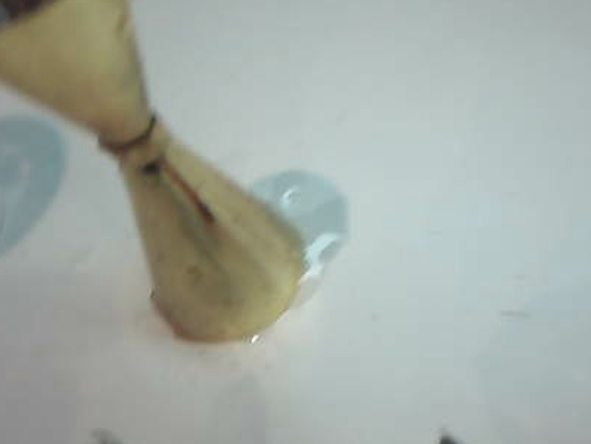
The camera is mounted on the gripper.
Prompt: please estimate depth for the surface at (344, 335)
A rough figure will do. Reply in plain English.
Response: The depth is 208 mm.

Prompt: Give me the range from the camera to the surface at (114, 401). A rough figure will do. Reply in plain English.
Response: Looks like 215 mm.

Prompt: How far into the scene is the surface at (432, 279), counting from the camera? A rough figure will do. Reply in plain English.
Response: The camera is 211 mm from the surface at (432, 279).

